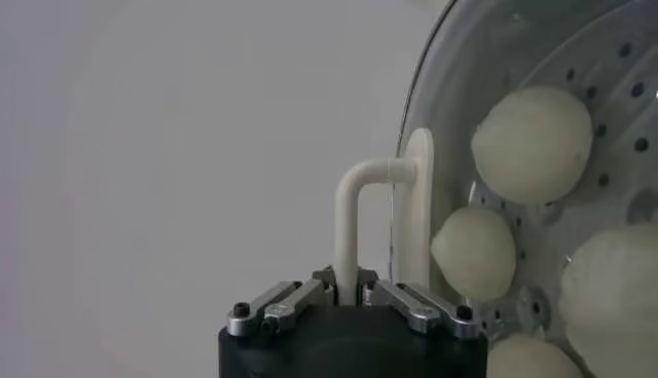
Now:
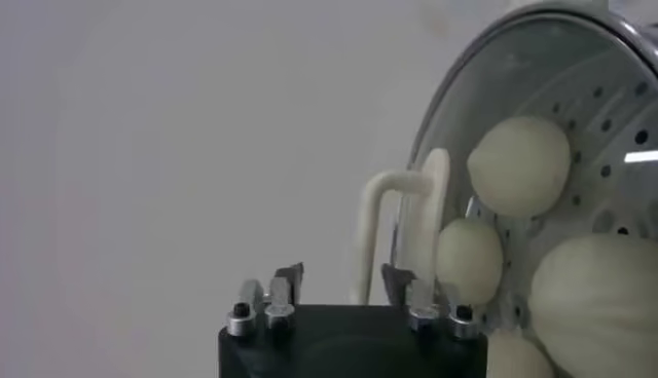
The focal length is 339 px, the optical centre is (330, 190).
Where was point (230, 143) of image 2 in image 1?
[208, 141]
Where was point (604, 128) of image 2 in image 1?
[634, 94]
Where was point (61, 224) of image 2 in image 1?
[31, 243]
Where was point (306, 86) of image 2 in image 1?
[285, 74]
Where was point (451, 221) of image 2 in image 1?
[454, 210]
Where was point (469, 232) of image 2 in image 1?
[475, 222]
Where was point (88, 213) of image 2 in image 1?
[60, 229]
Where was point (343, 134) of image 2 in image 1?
[329, 122]
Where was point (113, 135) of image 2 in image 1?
[79, 142]
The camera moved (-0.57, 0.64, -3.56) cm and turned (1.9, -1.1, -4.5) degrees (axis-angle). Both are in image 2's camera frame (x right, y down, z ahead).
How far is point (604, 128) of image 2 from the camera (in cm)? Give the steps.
Same point in image 1: (634, 94)
Lens distortion: small
Corrected for the turn = (634, 94) rotated by (-1.9, 1.1, 4.5) degrees = (650, 129)
Disparity in x = 650 - 604 = 46 px
Pixels from centre = 650 - 330 = 320 px
Depth = (focal length * move right - pixels from centre * move ahead) / disparity = (339 * (-0.57) - 320 * (-3.56)) / 46 = (-193.23 - (-1139.2)) / 46 = 945.97 / 46 = 20.6 cm
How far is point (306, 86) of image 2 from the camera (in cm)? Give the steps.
Same point in image 1: (285, 74)
Lens distortion: small
Corrected for the turn = (285, 74) rotated by (-1.9, 1.1, 4.5) degrees = (301, 84)
Disparity in x = 301 - 306 = -5 px, too small to triangulate
Depth: about 55.4 cm
